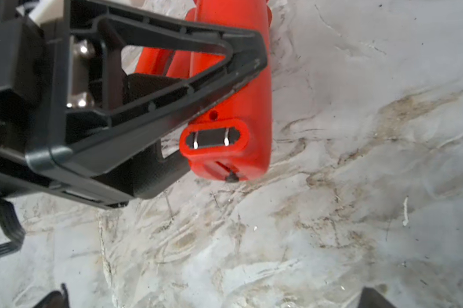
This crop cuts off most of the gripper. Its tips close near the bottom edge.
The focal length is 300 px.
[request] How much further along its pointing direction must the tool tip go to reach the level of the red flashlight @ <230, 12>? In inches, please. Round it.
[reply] Roughly 3 in
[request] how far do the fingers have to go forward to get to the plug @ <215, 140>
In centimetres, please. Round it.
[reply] Roughly 3 cm
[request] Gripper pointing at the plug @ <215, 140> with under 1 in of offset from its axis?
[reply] No
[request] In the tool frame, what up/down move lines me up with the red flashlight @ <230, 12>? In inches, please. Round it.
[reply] Up by 3 in
